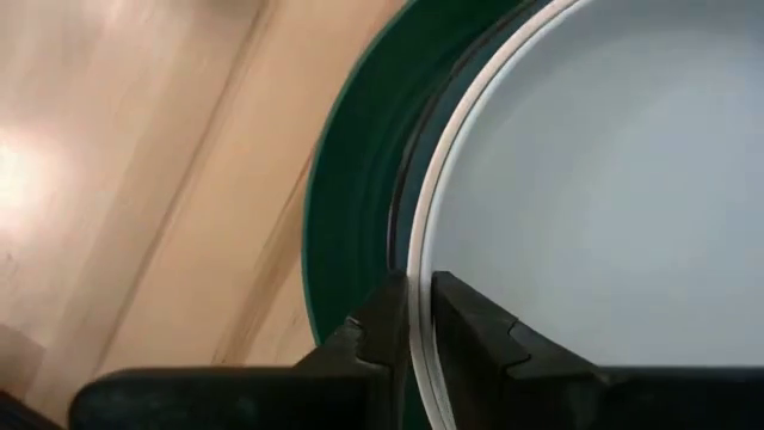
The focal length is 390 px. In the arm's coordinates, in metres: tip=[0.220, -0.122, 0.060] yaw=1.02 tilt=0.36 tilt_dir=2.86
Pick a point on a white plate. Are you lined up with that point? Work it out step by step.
White plate: pixel (597, 179)
Going straight down, the gripper lands at: (422, 258)
Gap right in the image: about 0.059 m
Gap up in the image: about 0.032 m
Image right, in the arm's axes = (cos(yaw), sin(yaw)) = (cos(1.02), sin(1.02)) = (0.523, 0.852)
Image up, in the arm's axes = (-sin(yaw), cos(yaw)) = (-0.852, 0.523)
Move = gap right * image right + gap up * image up = 0.059 * (0.523, 0.852) + 0.032 * (-0.852, 0.523) = (0.004, 0.067) m
Goal = tip + move = (0.220, -0.122) + (0.004, 0.067) = (0.224, -0.055) m
Length of the move = sqrt(0.004^2 + 0.067^2) = 0.067 m
Lined up (within 0.02 m)? 0.067 >= 0.02, so no
